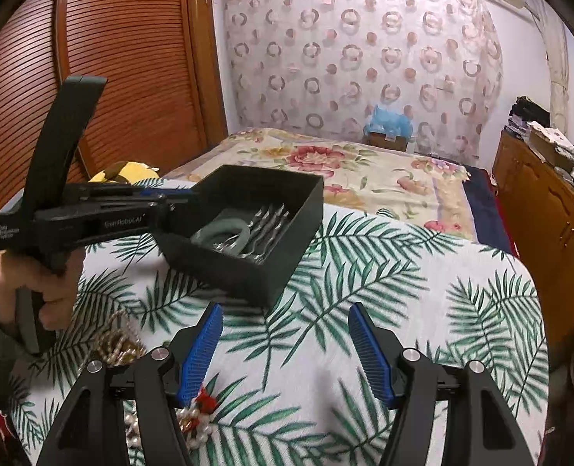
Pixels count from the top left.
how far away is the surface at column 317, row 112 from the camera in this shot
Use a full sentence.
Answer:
The image puts the surface at column 317, row 112 at a depth of 1.84 metres.
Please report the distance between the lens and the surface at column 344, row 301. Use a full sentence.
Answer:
From the viewpoint of this photo, the surface at column 344, row 301 is 0.19 metres away.
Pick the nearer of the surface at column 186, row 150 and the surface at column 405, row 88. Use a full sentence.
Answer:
Looking at the surface at column 186, row 150 and the surface at column 405, row 88, the camera sits closer to the surface at column 186, row 150.
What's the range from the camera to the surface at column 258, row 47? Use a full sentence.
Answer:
The estimated depth of the surface at column 258, row 47 from the camera is 1.60 metres.
